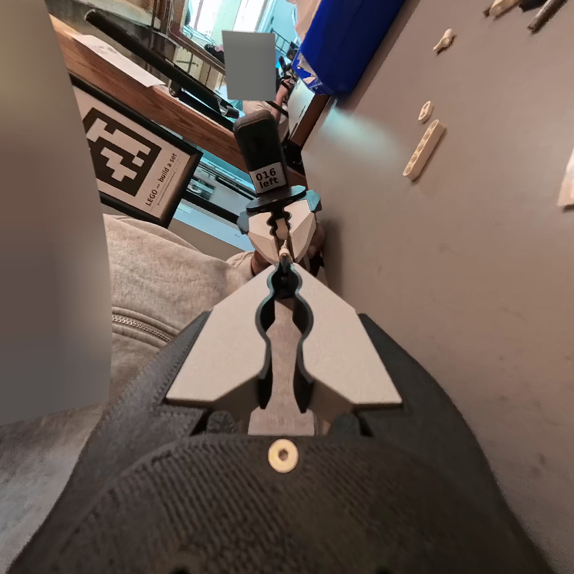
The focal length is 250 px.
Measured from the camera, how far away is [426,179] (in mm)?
166

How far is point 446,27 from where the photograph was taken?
21.8 centimetres

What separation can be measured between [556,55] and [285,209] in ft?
0.605

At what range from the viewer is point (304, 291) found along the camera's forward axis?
0.349 ft

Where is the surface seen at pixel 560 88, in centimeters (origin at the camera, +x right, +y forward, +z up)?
(12.1, 11.0, 8.8)

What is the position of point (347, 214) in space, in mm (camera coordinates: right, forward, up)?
(61, 249, 74)

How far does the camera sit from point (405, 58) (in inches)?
10.65

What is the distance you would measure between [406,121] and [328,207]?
11.5cm

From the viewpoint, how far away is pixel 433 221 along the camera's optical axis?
14.6 cm

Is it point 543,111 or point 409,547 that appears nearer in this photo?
point 409,547

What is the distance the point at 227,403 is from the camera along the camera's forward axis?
65mm

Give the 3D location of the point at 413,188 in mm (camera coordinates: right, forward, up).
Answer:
(89, 174, 69)

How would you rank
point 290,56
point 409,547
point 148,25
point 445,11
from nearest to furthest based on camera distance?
point 409,547 → point 445,11 → point 290,56 → point 148,25

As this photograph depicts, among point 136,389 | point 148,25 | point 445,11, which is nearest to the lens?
point 136,389

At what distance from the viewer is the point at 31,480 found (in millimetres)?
131

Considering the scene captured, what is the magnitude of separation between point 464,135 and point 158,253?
0.299 metres

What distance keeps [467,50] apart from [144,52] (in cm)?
66.9

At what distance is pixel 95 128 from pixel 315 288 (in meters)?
0.712

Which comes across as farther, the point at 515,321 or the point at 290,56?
the point at 290,56

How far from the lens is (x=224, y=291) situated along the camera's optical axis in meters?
0.286

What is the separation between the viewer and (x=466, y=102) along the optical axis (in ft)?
0.524

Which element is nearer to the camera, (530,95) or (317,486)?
(317,486)

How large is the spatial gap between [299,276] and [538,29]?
18.5 cm
